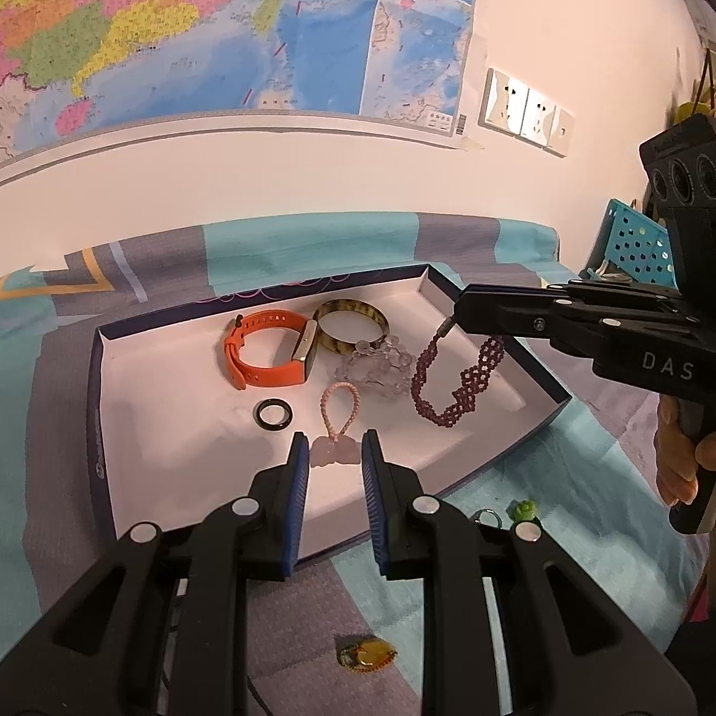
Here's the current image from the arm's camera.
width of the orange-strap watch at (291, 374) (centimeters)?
6.4 centimetres
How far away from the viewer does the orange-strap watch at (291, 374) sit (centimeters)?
22.0 centimetres
